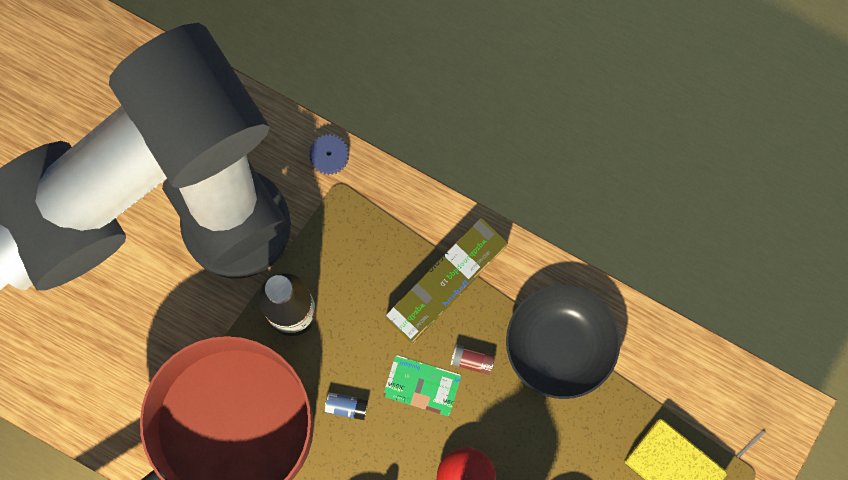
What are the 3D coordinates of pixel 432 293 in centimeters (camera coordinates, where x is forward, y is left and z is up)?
(211.1, -1.0, -6.6)

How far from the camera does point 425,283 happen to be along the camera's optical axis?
2113mm

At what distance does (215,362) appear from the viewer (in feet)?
6.984

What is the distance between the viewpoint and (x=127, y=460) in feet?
6.942

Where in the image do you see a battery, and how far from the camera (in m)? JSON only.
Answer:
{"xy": [346, 406], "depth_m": 2.100}

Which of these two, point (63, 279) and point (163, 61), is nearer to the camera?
point (163, 61)

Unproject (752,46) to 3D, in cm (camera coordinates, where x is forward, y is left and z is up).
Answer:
(296.6, -56.8, 33.5)

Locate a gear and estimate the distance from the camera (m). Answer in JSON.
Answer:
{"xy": [325, 149], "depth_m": 2.160}

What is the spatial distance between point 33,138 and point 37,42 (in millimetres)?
126

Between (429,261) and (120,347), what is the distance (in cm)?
40.0

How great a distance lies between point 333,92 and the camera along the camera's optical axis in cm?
294.8

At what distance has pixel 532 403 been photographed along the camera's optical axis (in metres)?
2.128

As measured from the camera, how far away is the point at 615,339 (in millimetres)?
2109

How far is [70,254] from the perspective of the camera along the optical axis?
166.5cm

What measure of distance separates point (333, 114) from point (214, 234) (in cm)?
99.8

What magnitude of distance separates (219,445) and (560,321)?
450 mm

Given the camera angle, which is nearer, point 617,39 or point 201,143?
point 201,143

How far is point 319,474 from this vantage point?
2.112 m

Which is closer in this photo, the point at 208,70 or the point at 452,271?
the point at 208,70
